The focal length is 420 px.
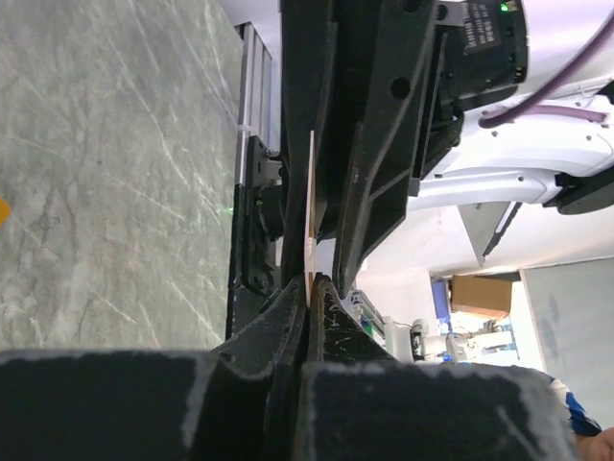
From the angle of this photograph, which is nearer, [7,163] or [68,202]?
[7,163]

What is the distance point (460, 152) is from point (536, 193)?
0.12m

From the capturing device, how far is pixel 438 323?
2407 mm

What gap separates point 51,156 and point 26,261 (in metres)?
0.07

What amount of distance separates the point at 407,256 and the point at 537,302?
3.201ft

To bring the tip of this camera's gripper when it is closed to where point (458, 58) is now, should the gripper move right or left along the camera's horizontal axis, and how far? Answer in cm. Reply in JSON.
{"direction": "right", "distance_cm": 8.8}

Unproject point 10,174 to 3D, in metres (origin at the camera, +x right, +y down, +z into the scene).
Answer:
(-0.156, -0.030, 0.226)

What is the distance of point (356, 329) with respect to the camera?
0.09m

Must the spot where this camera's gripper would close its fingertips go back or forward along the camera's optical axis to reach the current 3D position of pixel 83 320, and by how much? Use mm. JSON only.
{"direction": "forward", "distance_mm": 104}

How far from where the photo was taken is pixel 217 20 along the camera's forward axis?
504 millimetres

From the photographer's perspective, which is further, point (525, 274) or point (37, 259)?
point (525, 274)

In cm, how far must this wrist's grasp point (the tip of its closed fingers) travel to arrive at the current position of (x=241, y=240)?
31.8

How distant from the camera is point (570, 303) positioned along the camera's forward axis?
240.0cm

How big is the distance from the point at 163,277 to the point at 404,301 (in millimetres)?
2265

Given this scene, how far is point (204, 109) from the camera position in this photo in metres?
0.44

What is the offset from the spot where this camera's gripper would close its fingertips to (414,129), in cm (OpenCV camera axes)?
(4.5, -6.2, 2.9)

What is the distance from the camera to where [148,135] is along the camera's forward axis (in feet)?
1.12

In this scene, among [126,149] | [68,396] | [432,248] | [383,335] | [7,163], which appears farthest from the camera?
[432,248]

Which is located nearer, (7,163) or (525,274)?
(7,163)

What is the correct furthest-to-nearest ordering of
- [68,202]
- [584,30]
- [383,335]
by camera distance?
[383,335] > [584,30] > [68,202]

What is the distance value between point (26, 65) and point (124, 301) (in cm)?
15.3

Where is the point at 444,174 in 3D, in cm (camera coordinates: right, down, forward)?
(14.4, -5.9, 42.5)

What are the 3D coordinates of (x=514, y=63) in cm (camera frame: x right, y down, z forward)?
(12.3, -9.8, 23.7)

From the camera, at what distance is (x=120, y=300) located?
11.17 inches

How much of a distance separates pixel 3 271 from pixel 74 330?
0.05 m

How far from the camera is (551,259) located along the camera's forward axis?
2.40 m

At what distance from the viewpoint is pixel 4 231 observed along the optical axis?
21.8 cm
